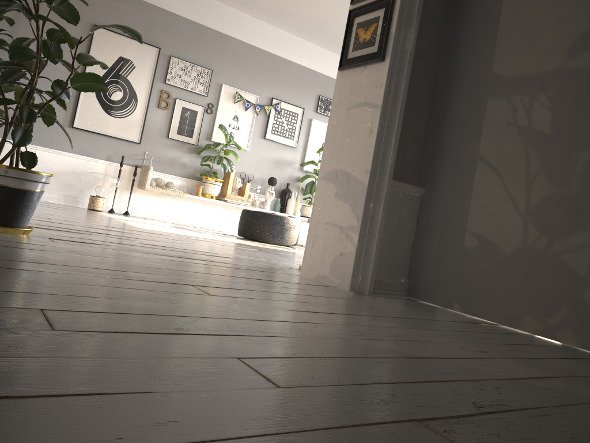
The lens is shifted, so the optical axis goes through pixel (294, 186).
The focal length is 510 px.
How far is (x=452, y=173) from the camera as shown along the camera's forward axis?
2.68 m

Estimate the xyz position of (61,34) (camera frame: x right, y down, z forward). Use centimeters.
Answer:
(-113, -73, 247)

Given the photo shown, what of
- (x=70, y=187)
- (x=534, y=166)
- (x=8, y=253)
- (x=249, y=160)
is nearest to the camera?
(x=8, y=253)

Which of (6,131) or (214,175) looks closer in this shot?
(6,131)

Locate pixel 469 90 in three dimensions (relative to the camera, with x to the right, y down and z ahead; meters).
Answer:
(0.92, -0.51, 2.69)

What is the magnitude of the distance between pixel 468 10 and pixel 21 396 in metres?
2.81

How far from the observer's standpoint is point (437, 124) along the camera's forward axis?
2.83 m

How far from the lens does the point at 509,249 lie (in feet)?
7.66

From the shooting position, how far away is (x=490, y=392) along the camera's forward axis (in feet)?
3.59

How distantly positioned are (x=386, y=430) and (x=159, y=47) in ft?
20.7

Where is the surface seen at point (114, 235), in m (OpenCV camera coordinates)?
(-1.13, 0.30, 3.18)

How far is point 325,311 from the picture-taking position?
176 cm

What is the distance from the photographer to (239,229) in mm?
5898

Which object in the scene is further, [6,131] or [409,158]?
[409,158]

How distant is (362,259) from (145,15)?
5.00 m

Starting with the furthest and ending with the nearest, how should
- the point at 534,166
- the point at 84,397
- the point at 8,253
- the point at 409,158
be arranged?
the point at 409,158
the point at 534,166
the point at 8,253
the point at 84,397

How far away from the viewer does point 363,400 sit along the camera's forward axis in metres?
0.88

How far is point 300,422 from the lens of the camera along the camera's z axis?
0.73 meters

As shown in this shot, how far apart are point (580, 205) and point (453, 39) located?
3.94 feet

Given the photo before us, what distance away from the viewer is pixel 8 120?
7.70 ft

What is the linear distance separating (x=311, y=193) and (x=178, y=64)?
257 centimetres

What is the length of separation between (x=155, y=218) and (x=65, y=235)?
12.8 ft

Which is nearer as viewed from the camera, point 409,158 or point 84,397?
point 84,397
